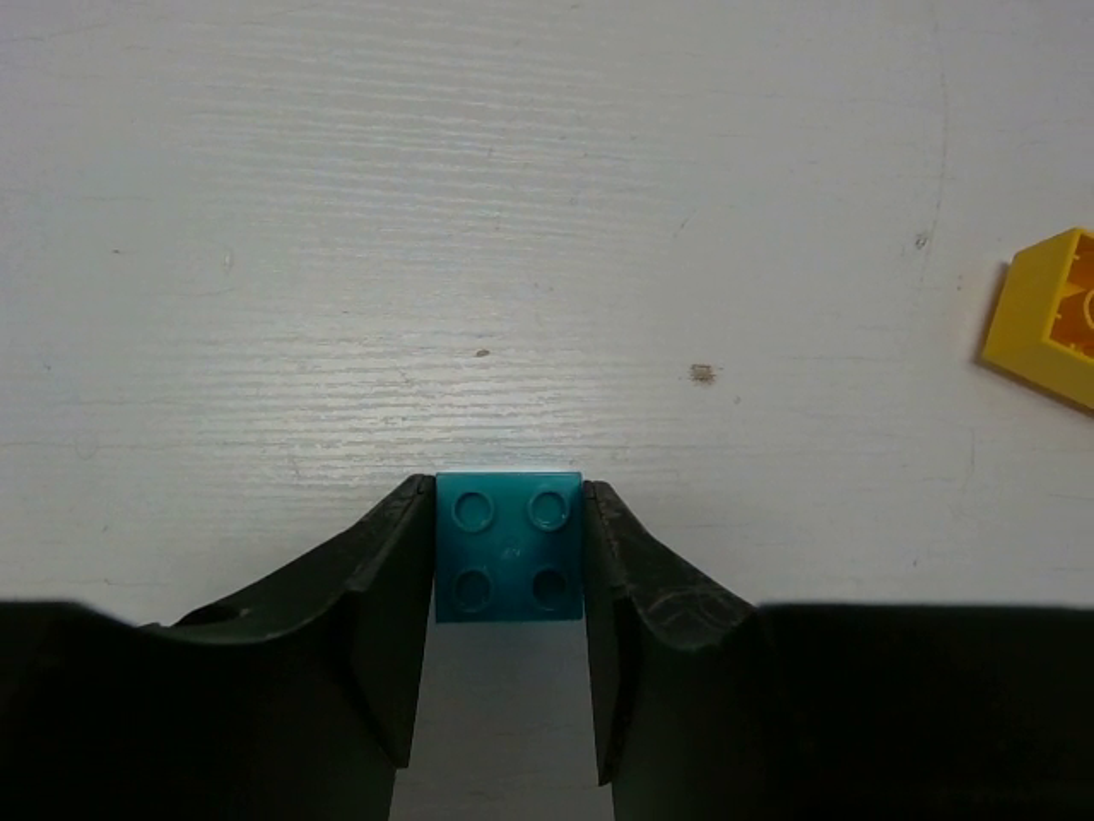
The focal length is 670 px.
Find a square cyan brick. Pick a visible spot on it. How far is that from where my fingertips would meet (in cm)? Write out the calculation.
Where the fingertips would meet: at (509, 492), depth ≈ 14.9 cm
Square cyan brick: at (506, 525), depth ≈ 14.1 cm
Forward = object depth - fingertip depth = 14.1 - 14.9 = -0.8 cm
Right of the fingertips ≈ 0.0 cm
Down from the fingertips ≈ 0.6 cm
Straight-line distance = √(forward² + right² + down²) = √((-0.8)² + 0.0² + 0.6²) = 1.0 cm
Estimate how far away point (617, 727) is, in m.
0.082
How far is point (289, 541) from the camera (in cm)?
15.5
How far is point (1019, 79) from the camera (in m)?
0.190
